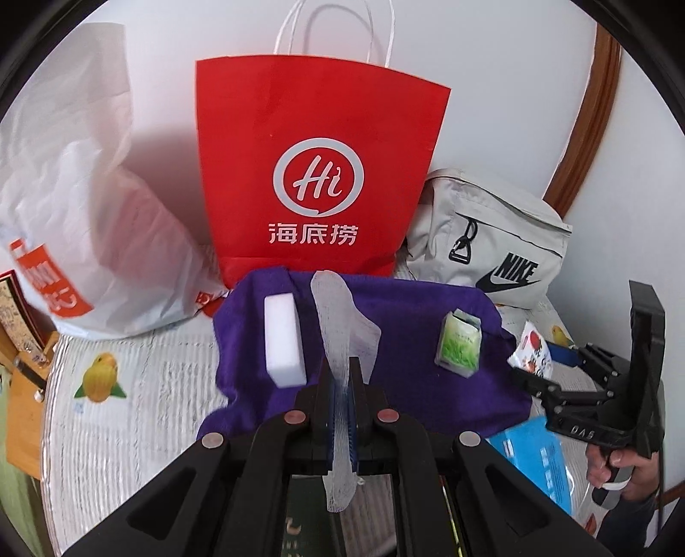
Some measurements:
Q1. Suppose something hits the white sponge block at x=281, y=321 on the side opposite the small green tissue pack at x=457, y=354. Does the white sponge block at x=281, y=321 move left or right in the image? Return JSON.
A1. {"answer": "right"}

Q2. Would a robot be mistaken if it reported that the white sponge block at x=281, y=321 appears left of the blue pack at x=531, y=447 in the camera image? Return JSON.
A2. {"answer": "no"}

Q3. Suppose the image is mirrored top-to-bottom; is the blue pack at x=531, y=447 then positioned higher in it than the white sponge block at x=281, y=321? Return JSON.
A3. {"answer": "yes"}

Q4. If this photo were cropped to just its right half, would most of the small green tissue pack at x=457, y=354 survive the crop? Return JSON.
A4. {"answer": "yes"}

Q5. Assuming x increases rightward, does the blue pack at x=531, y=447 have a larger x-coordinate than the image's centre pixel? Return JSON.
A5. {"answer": "yes"}

